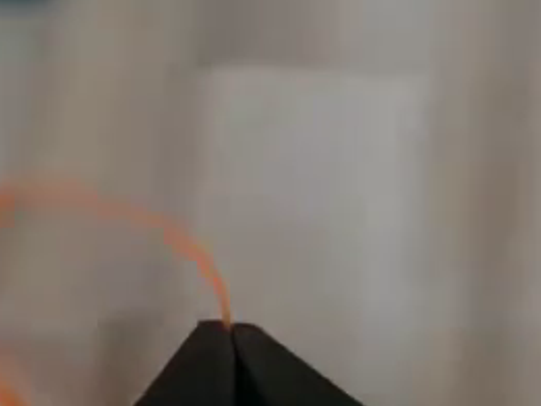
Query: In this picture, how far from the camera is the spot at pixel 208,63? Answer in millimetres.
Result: Roughly 132 mm.
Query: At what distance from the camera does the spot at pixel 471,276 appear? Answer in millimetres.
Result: Roughly 128 mm.
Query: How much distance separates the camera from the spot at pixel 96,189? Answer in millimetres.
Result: Roughly 129 mm.
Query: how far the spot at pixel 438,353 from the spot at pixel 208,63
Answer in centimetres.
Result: Roughly 7.0 cm.
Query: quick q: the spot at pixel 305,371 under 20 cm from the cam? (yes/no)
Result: Yes.
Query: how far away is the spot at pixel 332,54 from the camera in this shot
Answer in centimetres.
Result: Roughly 13.3 cm.
